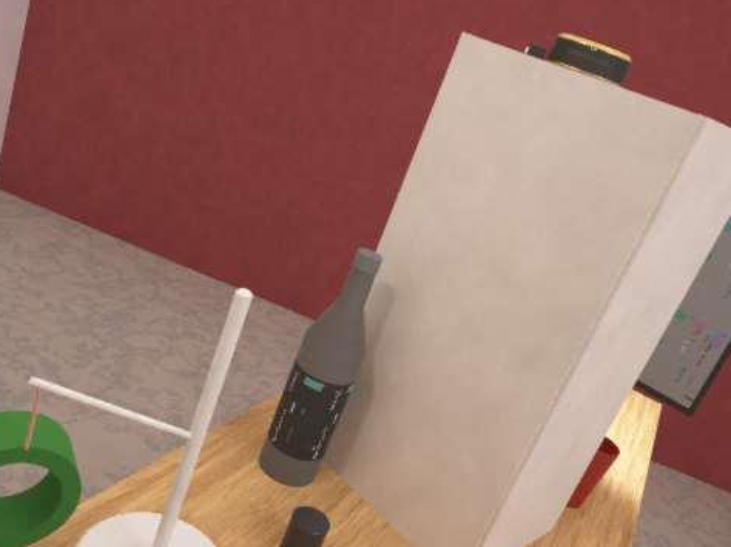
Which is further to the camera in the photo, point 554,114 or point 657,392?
point 657,392

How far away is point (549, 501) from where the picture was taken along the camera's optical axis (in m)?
0.927

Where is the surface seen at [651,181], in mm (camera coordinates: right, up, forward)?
(262, 85, 688)

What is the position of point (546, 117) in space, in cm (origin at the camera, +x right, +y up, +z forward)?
(18.2, 15.7, 75.1)

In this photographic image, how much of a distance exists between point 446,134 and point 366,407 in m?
0.344

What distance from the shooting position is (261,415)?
3.294ft

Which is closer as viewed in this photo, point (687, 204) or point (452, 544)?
point (687, 204)

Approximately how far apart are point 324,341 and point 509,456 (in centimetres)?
23.6

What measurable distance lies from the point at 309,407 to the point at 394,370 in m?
0.112

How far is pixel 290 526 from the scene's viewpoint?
758mm

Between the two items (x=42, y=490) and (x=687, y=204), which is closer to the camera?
(x=42, y=490)

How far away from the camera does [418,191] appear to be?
852 mm

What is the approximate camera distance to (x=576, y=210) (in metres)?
0.734

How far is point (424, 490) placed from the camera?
855 millimetres

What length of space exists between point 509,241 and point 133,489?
48.4 cm

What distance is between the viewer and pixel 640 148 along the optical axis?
0.694 meters

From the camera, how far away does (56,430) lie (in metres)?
0.593
